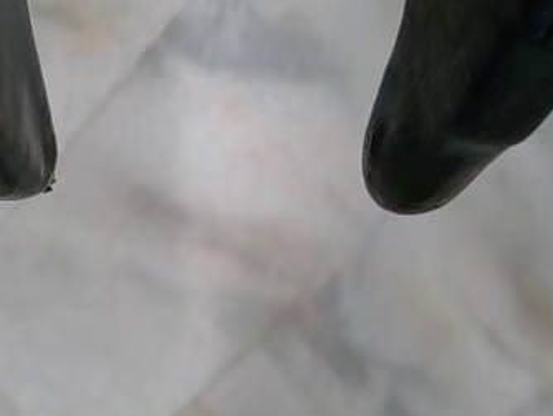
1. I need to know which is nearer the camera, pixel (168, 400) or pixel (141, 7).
Pixel (141, 7)
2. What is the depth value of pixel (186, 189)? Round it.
72cm
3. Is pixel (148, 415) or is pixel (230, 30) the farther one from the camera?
Pixel (148, 415)
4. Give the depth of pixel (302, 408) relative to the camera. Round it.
78cm
